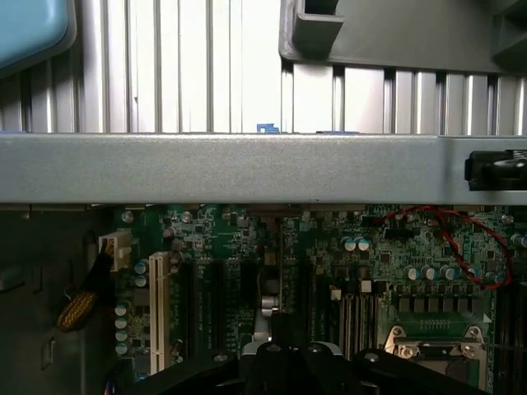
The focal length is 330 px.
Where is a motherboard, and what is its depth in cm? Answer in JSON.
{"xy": [363, 276], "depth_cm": 22.6}
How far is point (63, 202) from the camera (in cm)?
7.7
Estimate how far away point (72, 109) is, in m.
0.24
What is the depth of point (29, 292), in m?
0.16
